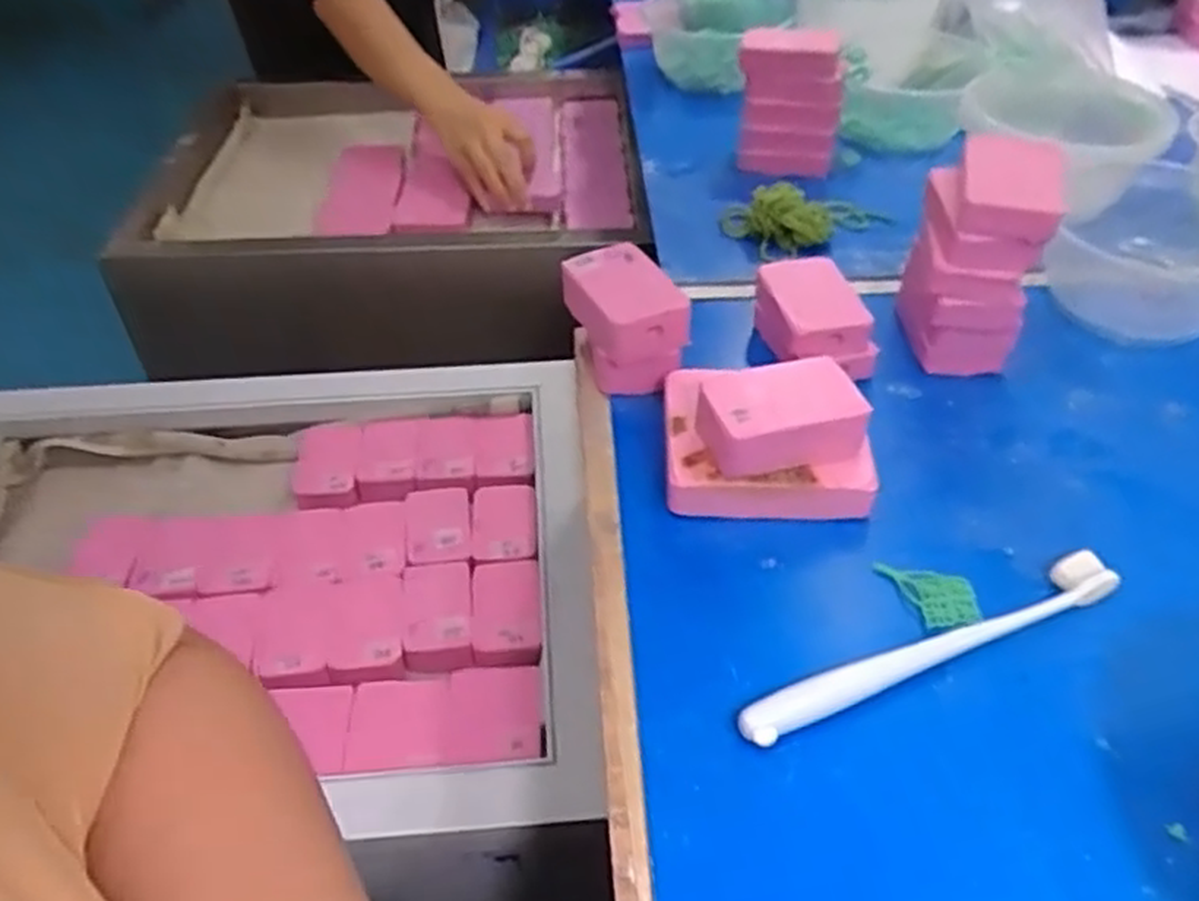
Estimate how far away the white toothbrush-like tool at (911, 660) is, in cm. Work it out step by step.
Edges: (738, 730), (1108, 567)
Actual size parallel to the image plane ≈ 16.5 cm
Apparent size = √((1108 − 738)² + (730 − 567)²) = 404 px
Focal length ≈ 920 px
Depth = focal length × actual size ÷ apparent size = 920 × 16.5 ÷ 404 = 37.6 cm
